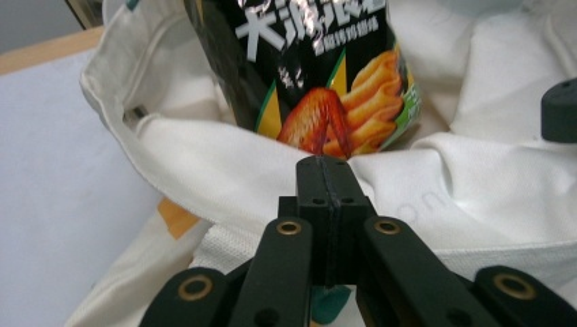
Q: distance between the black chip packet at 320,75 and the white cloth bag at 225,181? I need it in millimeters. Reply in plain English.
The 3D distance between the black chip packet at 320,75 and the white cloth bag at 225,181 comes to 81 millimeters.
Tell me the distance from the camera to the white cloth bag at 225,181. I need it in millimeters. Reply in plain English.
In this image, the depth of the white cloth bag at 225,181 is roughly 128 millimeters.
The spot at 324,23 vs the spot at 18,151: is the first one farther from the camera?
no
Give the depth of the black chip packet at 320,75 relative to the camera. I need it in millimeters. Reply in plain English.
The distance from the camera to the black chip packet at 320,75 is 164 millimeters.
